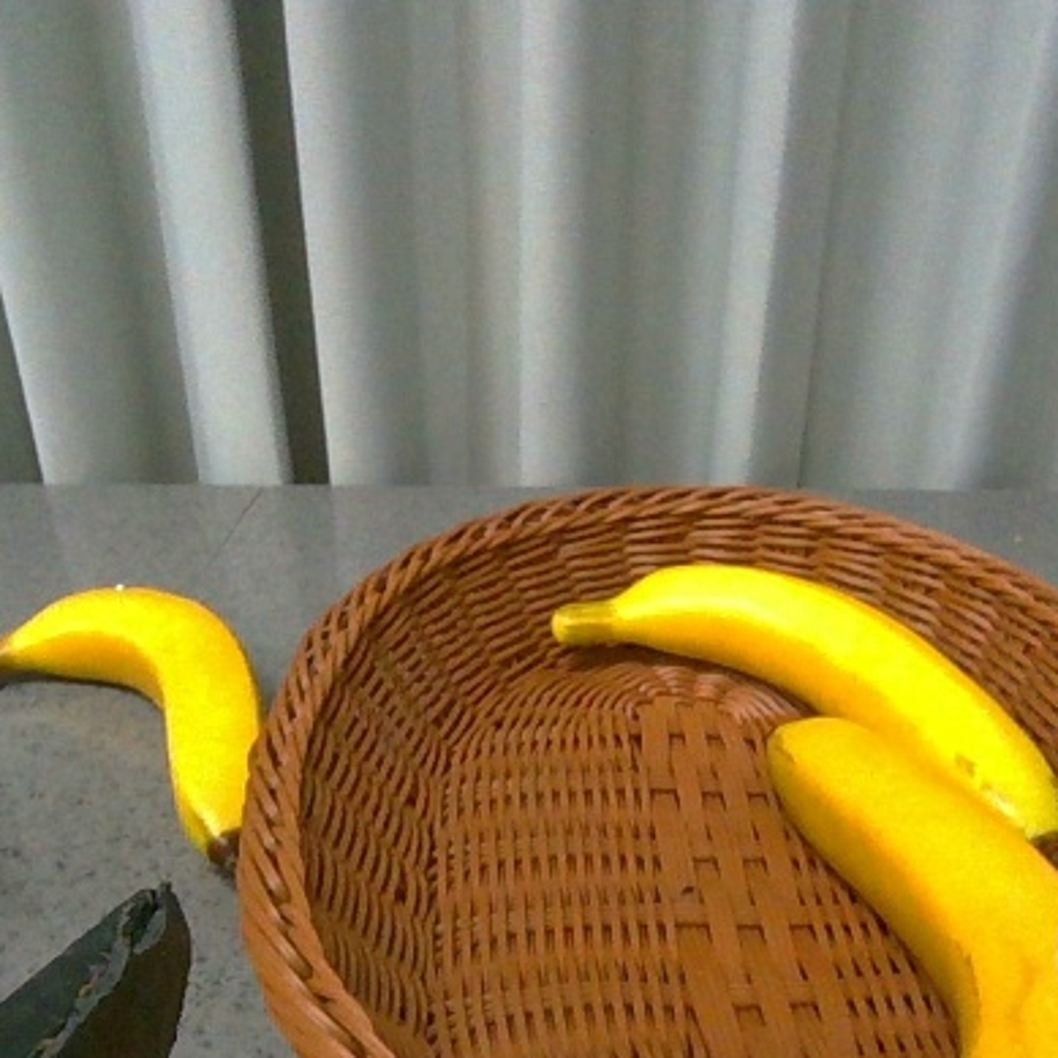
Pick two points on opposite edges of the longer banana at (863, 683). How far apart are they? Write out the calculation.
True size ≈ 15.8 cm
Endpoints: (630, 586), (1047, 761)
Size in pixels = √((1047 - 630)² + (761 - 586)²) = 452 px
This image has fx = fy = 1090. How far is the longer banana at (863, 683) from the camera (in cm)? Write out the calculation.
Depth = focal length · true size / size in pixels = 1090 · 15.8 / 452 = 38.1 cm
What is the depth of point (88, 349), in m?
0.623
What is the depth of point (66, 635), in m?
0.426
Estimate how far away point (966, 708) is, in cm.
33.3
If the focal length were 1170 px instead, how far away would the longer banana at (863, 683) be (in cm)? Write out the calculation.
Depth = focal length · true size / size in pixels = 1170 · 15.8 / 452 = 40.9 cm
